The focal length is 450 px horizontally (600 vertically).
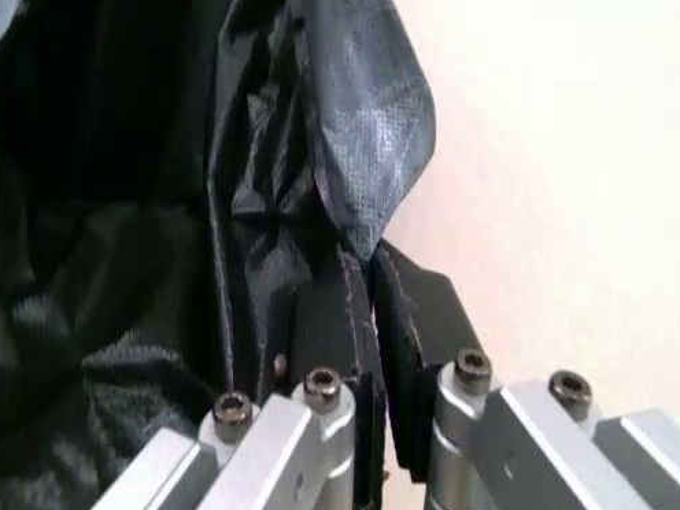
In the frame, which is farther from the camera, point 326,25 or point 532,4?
point 532,4

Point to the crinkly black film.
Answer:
(78, 276)

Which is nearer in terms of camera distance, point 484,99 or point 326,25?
point 326,25

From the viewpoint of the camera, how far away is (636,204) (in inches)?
11.75

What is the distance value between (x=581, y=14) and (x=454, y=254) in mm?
137

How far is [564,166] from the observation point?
29.5 cm

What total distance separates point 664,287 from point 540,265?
8.1cm

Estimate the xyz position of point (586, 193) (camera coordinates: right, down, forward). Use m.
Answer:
(0.157, -0.029, 0.296)

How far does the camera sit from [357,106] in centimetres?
12.8

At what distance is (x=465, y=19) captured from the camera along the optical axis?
28.7 cm

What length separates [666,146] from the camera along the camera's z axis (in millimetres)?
297

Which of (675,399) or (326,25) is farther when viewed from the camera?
(675,399)

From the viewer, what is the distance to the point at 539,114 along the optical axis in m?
0.292

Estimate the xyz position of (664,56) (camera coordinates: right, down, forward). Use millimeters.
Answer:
(203, -93, 294)

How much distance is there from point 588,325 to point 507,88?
0.127 m

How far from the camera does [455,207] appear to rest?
0.960 ft

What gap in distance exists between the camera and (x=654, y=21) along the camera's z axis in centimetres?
29.3

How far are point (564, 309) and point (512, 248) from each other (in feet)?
0.150
